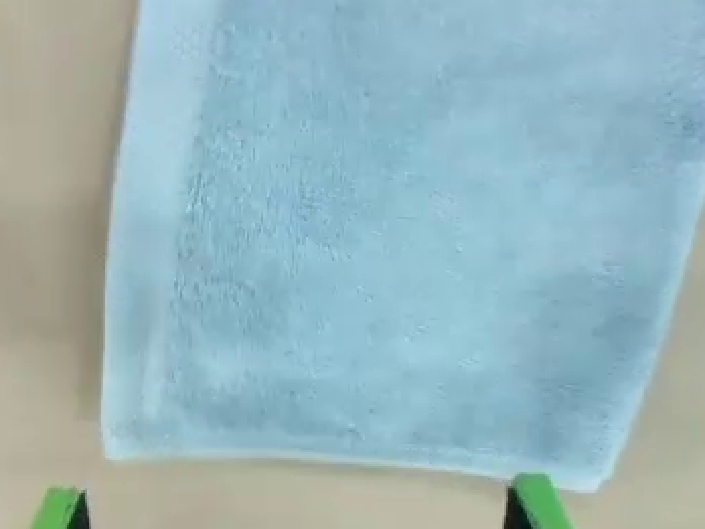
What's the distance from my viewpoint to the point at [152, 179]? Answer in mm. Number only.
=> 193
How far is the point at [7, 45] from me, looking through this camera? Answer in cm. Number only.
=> 17.3
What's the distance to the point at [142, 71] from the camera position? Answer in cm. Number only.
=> 18.4
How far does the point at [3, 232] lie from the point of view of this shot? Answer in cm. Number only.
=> 18.6
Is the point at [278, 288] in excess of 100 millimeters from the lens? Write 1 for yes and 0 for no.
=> 1
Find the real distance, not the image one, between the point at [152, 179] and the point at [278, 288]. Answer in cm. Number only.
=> 4.8
